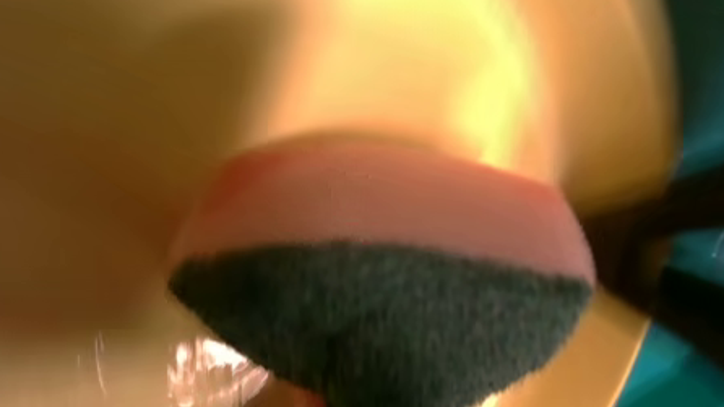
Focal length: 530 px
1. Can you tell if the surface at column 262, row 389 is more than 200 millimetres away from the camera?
no
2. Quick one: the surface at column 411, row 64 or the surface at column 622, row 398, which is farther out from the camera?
the surface at column 622, row 398
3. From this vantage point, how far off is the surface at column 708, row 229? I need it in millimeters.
about 92 millimetres
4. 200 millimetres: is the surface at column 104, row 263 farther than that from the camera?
no
